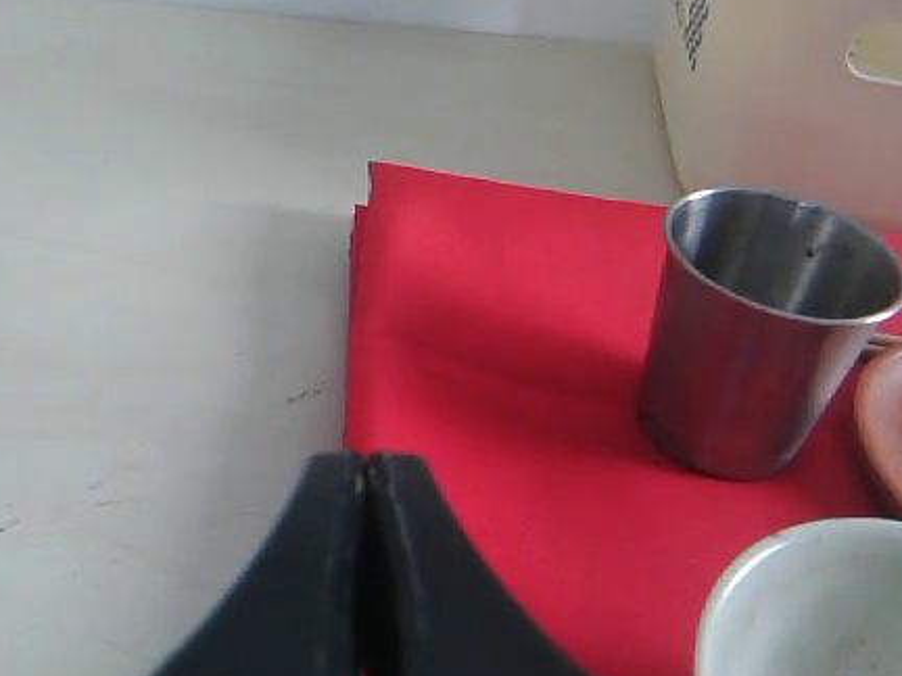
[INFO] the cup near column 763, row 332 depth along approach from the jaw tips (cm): 18.7
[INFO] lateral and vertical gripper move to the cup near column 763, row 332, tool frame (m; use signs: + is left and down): (-0.121, 0.062)
